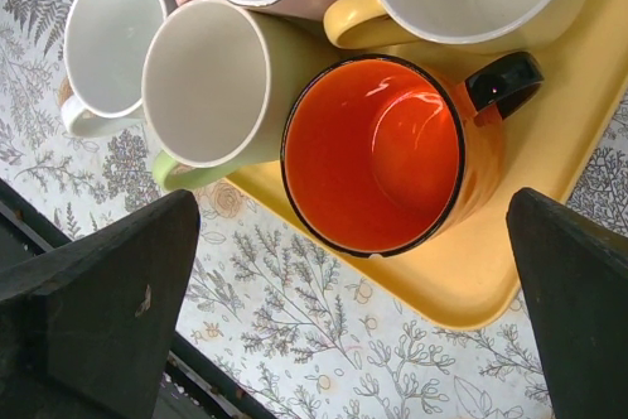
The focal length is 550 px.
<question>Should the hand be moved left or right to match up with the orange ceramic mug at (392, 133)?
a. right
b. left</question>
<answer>a. right</answer>
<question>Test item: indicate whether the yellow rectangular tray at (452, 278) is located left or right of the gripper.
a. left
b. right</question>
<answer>b. right</answer>
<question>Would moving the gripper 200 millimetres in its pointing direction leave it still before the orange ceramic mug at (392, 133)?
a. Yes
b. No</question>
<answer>b. No</answer>
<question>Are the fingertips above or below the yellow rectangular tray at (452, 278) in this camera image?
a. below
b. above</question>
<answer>b. above</answer>
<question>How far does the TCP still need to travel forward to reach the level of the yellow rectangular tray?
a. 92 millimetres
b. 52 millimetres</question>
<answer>b. 52 millimetres</answer>
